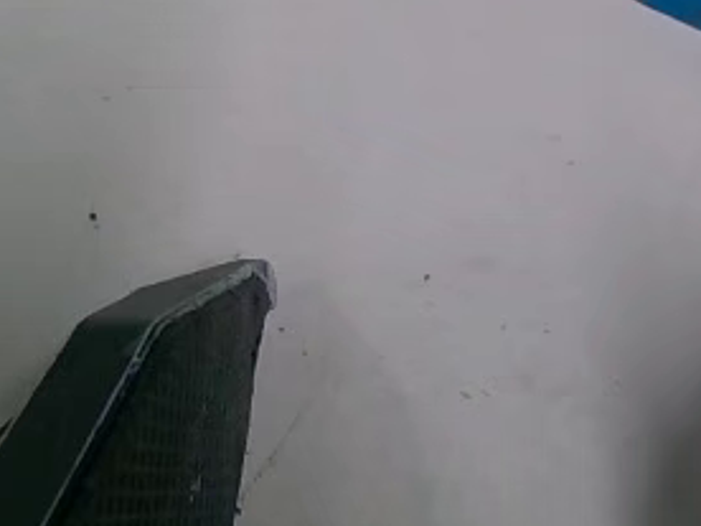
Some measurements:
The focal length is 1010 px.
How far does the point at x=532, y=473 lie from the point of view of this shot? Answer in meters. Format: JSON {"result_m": 0.108}
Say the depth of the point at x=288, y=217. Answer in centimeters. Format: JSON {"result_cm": 12.1}
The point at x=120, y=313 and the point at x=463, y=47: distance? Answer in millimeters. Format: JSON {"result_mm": 78}
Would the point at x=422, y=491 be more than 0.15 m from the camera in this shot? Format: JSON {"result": false}
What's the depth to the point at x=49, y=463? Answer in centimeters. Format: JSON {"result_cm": 6.5}
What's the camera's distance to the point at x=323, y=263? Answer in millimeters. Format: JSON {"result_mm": 118}
